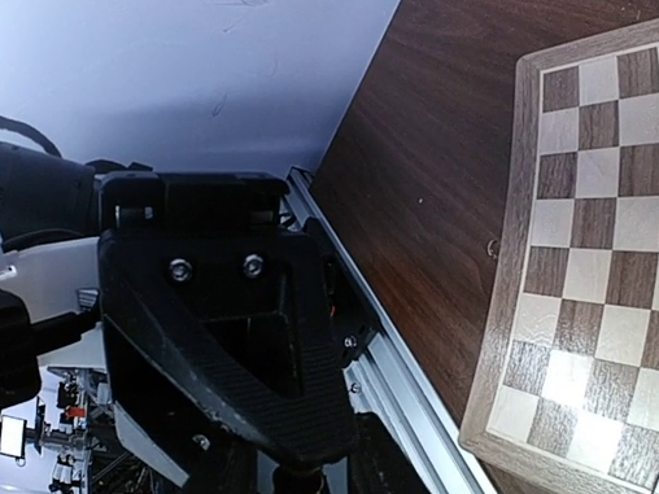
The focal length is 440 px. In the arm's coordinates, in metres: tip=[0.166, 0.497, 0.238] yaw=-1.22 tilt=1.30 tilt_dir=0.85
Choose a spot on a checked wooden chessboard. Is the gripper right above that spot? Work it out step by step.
Checked wooden chessboard: at (587, 399)
Spot straight below the gripper: (623, 399)
Gap right in the picture ≈ -0.022 m
Gap up in the picture ≈ 0.006 m
Picture right, in the arm's axes = (cos(yaw), sin(yaw)) = (cos(-1.22), sin(-1.22)) = (0.344, -0.939)
Picture up, in the arm's axes = (-sin(yaw), cos(yaw)) = (0.939, 0.344)
Move = gap right × picture right + gap up × picture up = -0.022 × (0.344, -0.939) + 0.006 × (0.939, 0.344) = (-0.002, 0.023) m
New position = tip + move = (0.166, 0.497) + (-0.002, 0.023) = (0.164, 0.520) m
Length of the move = √((-0.002)² + 0.023²) = 0.023 m
Lined up (within 0.02 m)? 0.023 ≥ 0.02, so no
